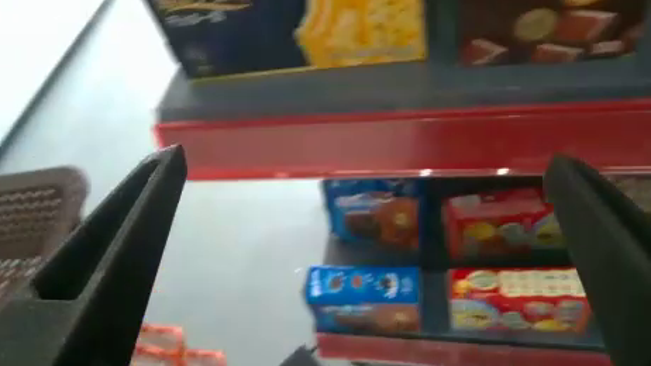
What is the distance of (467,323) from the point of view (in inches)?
21.96

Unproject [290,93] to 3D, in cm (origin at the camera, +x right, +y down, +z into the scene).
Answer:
(-2.2, -5.7, 29.6)

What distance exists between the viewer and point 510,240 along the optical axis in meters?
0.61

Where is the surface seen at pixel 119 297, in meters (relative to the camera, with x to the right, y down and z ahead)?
(-0.040, 0.022, 0.088)

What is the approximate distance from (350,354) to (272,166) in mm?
403

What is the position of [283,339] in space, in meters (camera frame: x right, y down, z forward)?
(-0.104, 0.396, 1.157)

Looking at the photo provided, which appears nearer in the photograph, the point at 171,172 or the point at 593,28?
the point at 171,172

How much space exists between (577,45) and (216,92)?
0.22 m

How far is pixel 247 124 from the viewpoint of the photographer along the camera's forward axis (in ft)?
0.96

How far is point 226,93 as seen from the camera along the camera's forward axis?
0.31 metres

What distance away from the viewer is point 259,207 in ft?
4.71

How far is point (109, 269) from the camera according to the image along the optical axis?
8.5 centimetres

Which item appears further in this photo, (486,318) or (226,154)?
(486,318)

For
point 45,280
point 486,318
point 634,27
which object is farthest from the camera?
point 486,318

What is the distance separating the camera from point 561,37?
25.4 cm

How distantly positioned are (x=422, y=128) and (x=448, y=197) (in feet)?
1.19

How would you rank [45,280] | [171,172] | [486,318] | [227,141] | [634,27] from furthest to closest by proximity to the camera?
1. [486,318]
2. [227,141]
3. [634,27]
4. [171,172]
5. [45,280]

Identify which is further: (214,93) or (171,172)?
(214,93)

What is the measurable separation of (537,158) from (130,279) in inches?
9.69

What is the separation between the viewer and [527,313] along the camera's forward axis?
0.53 meters

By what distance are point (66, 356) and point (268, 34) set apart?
0.24m

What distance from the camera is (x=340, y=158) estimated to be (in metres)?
0.30
